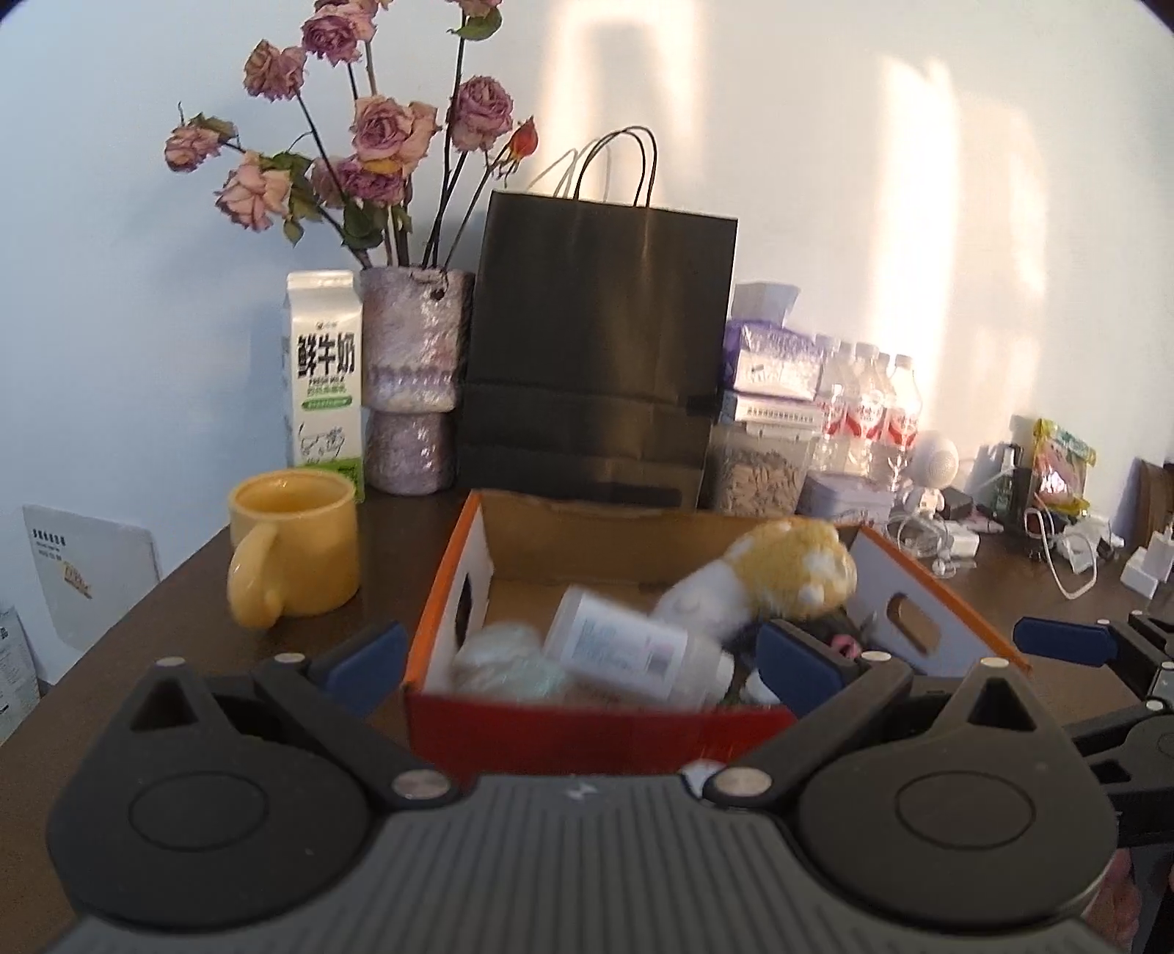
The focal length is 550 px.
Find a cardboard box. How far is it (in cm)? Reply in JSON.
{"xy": [515, 551], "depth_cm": 41.6}
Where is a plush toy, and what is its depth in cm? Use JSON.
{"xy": [792, 568], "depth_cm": 28.9}
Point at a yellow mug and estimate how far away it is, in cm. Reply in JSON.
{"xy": [295, 521], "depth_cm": 31.2}
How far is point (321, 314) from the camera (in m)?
0.45
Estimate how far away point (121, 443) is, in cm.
64.6
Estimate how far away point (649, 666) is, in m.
0.25
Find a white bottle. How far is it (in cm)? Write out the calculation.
Position in the image: (613, 647)
Endpoints: (624, 696), (654, 619)
Apparent size = √((654 - 624)² + (696 - 619)²) = 83 px
Real size ≈ 4.0 cm
Distance = focal length × real size / apparent size = 550 × 4.0 / 83 = 26.5 cm
